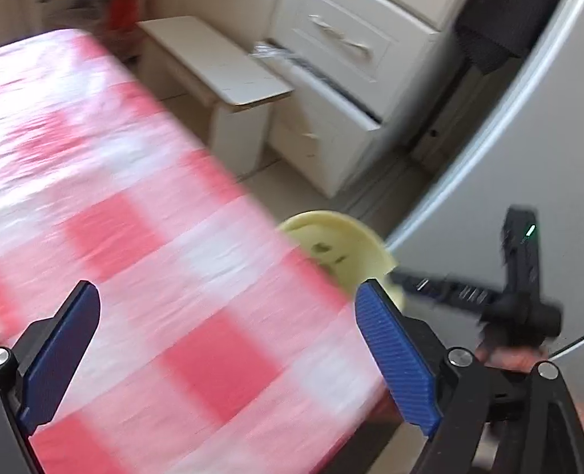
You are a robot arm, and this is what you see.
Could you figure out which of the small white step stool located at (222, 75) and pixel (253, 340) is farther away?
The small white step stool located at (222, 75).
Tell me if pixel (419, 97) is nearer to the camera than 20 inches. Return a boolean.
False
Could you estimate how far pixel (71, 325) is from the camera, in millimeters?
About 84 millimeters.
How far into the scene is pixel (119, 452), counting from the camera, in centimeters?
About 15.1 centimeters.
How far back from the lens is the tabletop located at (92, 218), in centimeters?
About 21.7 centimeters.
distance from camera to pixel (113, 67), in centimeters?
About 30.3 centimeters.
